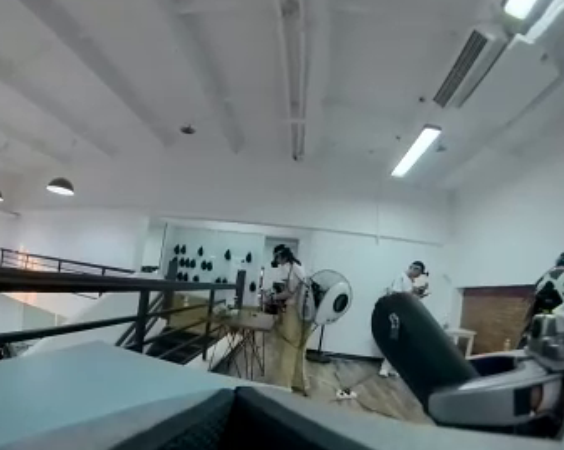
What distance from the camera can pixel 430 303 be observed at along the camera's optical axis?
425.9cm

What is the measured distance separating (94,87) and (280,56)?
2962mm

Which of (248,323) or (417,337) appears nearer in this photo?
(417,337)

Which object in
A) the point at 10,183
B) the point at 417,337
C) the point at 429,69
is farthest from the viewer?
the point at 10,183

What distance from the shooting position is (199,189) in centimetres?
496.6

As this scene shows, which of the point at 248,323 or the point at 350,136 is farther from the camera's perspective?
the point at 350,136

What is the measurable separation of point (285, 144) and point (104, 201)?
4.08m

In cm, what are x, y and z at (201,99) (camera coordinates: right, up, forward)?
(-119.2, 201.2, 373.2)

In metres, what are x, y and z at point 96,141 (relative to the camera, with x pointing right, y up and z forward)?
(-3.757, 1.897, 4.385)

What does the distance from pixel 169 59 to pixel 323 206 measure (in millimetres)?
3427

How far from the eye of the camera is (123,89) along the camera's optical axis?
3.34m

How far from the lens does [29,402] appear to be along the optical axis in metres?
0.29

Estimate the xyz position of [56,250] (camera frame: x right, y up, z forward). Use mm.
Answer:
(-5189, -415, 4458)

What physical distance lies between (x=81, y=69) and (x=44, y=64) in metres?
0.60

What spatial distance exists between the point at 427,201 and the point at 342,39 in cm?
338.5

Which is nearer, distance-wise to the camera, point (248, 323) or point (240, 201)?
point (248, 323)

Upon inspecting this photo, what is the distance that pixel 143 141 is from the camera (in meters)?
4.72

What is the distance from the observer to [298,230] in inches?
193.02

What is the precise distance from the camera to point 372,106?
338.5 centimetres

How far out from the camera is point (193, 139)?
481.1 centimetres

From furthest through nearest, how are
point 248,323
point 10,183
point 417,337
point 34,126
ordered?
point 10,183 > point 34,126 > point 248,323 > point 417,337

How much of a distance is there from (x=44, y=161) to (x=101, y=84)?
3121mm

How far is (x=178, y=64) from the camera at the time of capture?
304.6 cm
